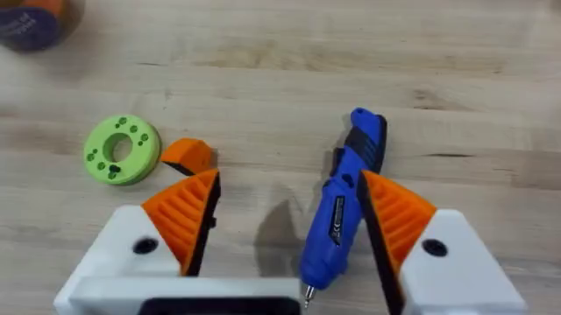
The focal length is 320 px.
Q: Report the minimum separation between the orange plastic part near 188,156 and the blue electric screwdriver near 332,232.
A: 13.0 cm
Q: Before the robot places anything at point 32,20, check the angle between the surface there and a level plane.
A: 87 deg
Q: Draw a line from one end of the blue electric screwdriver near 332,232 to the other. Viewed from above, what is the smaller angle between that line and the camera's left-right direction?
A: 66 deg
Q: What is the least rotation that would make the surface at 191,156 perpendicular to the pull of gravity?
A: 77 deg
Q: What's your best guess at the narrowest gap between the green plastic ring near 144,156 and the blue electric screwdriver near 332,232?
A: 19.7 cm
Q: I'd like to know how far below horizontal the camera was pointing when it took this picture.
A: 76 deg
